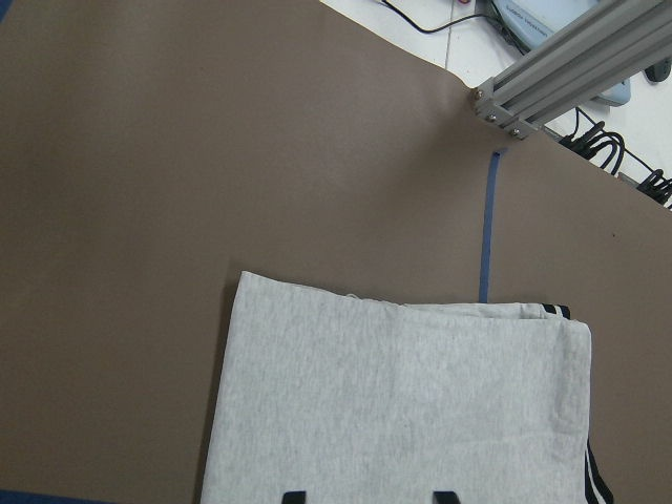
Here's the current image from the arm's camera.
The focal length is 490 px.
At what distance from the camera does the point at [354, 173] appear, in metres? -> Close to 0.39 m.
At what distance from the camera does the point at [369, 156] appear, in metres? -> Close to 0.40 m.
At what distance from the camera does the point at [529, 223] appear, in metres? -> Close to 0.48 m.
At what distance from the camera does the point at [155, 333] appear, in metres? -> Close to 0.29 m.
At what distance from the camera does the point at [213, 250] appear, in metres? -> Close to 0.32 m.
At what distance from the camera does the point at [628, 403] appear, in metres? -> Close to 0.49 m.
